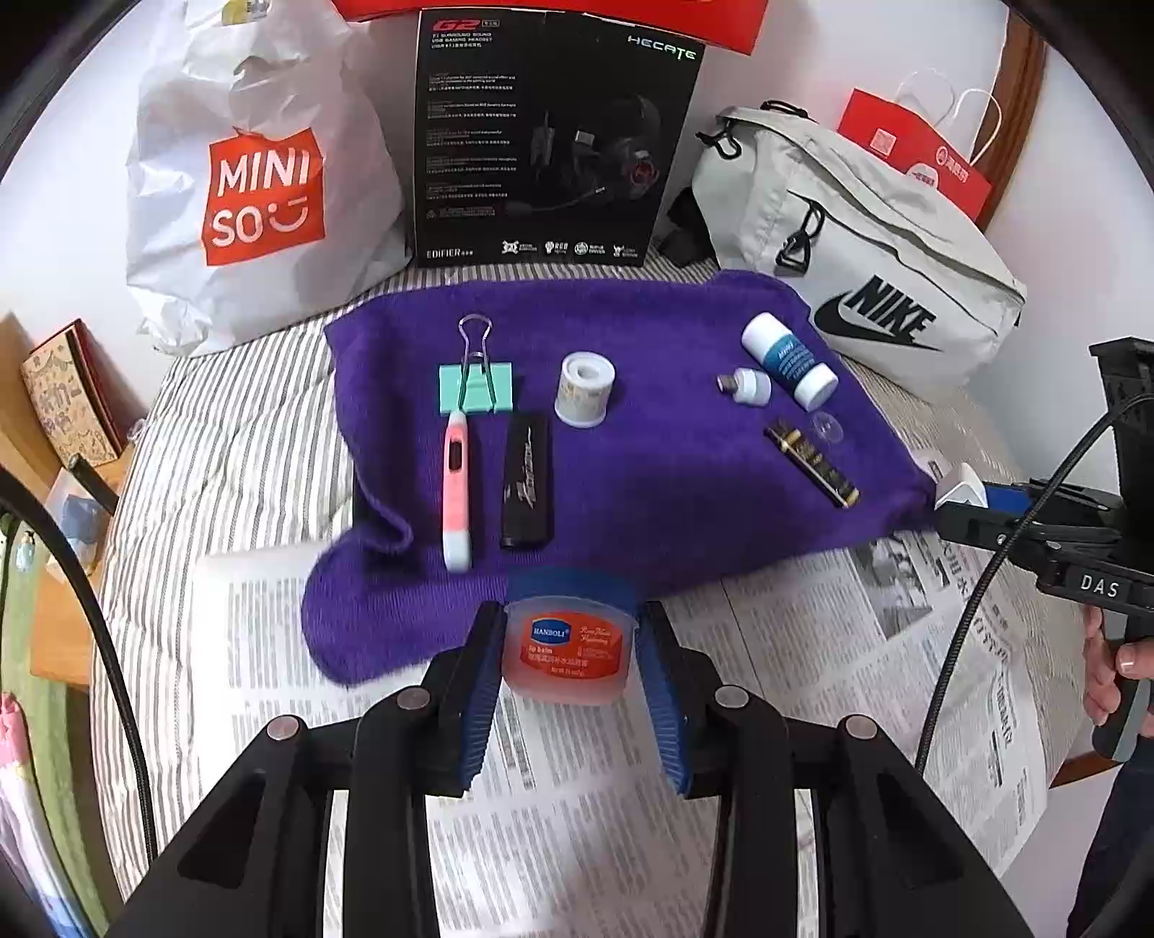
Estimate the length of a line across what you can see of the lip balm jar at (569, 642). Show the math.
Physical span ≈ 3.4 cm
Opposite edges: (565, 702), (574, 569)
Span in the image = √((574 − 565)² + (702 − 569)²) = 133 px
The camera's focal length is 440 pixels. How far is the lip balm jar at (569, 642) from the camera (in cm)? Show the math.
Distance = focal length × physical span / span in the image = 440 × 3.4 / 133 = 11.2 cm
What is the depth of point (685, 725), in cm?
7.1
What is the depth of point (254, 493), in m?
0.20
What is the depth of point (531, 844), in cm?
13.7
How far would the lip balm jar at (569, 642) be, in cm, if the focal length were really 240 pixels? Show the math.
Distance = focal length × physical span / span in the image = 240 × 3.4 / 133 = 6.1 cm
